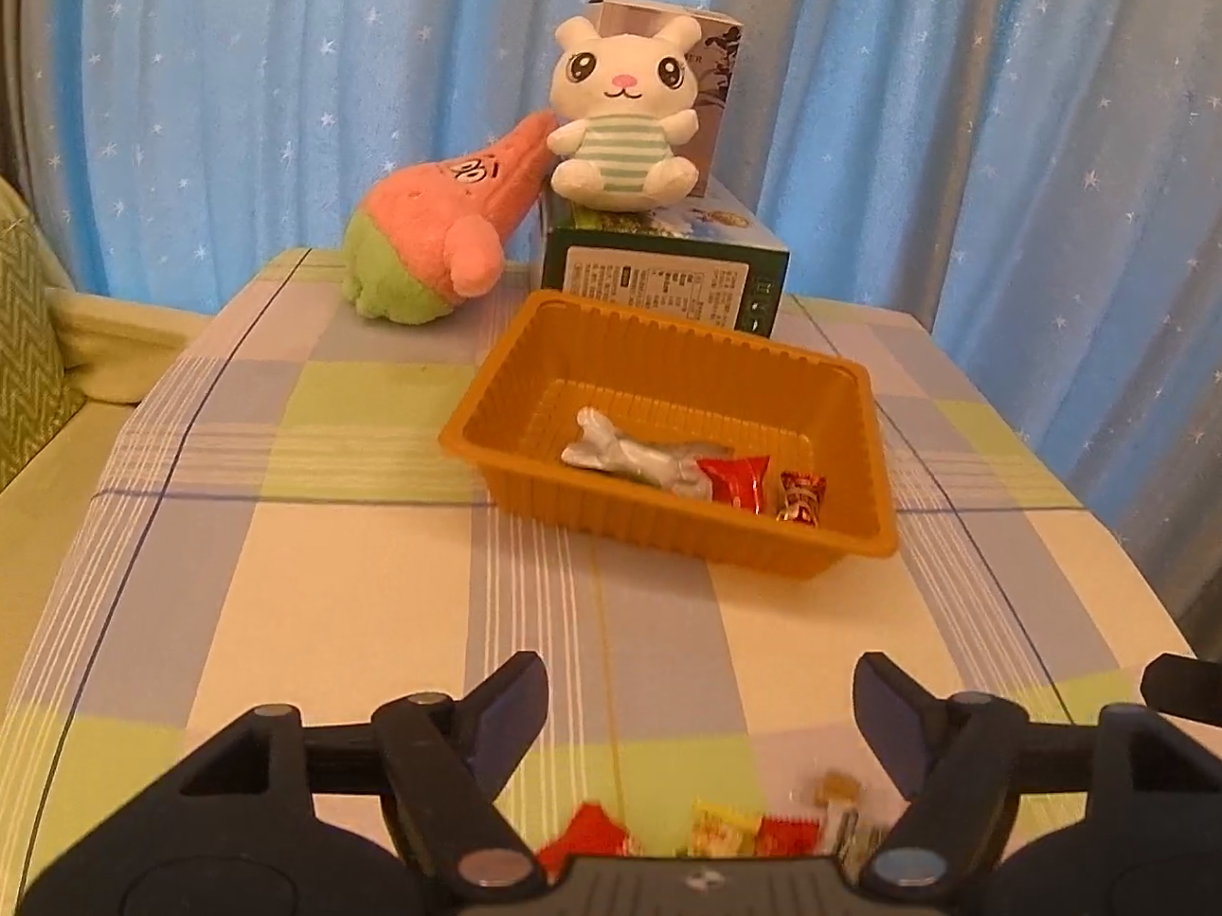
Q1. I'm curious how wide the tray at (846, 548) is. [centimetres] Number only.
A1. 27.5

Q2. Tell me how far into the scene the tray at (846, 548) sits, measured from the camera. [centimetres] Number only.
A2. 39.6

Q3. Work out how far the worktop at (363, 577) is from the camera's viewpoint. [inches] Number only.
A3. 14.8

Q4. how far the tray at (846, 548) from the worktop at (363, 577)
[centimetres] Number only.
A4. 28.0

